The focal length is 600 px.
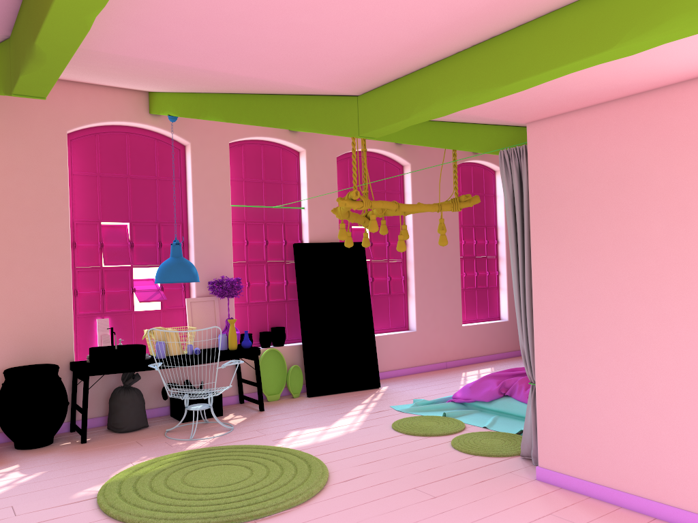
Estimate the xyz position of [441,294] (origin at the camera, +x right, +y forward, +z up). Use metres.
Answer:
(1.61, 10.52, -0.45)

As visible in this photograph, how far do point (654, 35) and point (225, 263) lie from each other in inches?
258

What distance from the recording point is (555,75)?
2854 mm

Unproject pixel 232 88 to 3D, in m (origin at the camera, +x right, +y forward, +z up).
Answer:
(-0.94, 4.85, 1.45)

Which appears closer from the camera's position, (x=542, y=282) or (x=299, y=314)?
(x=542, y=282)

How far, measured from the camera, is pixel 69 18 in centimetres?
205

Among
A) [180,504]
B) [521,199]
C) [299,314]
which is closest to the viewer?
[180,504]

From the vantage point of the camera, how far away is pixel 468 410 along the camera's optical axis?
7.26 metres

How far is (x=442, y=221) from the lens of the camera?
250 inches

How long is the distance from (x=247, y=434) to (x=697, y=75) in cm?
534

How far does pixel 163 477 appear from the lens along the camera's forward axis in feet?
17.0

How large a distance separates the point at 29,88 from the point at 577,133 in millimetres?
3678

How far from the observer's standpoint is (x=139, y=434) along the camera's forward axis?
6.84 metres

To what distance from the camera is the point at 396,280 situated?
10.2m

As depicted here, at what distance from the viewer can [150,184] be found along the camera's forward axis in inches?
311

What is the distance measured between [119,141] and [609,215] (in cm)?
595

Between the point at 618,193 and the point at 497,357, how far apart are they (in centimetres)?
732

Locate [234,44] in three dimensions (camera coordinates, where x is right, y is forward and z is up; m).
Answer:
(-0.58, 3.04, 1.13)

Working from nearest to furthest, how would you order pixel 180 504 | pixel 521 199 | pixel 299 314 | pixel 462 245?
1. pixel 180 504
2. pixel 521 199
3. pixel 299 314
4. pixel 462 245

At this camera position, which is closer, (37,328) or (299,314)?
(37,328)

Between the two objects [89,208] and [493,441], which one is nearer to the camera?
[493,441]

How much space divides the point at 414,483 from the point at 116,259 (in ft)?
15.4

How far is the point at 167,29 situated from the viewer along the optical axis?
2.83m
